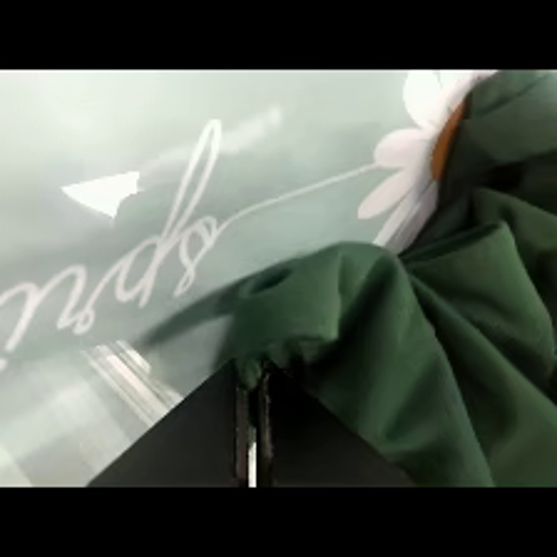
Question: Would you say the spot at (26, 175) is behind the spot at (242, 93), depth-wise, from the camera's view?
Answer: No.

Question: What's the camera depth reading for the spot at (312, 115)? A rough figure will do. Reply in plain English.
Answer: It's 158 millimetres away.

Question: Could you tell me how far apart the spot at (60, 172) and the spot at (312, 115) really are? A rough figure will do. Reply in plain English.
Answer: Roughly 73 millimetres.

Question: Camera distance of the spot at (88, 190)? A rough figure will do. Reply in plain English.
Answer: It's about 120 millimetres away.

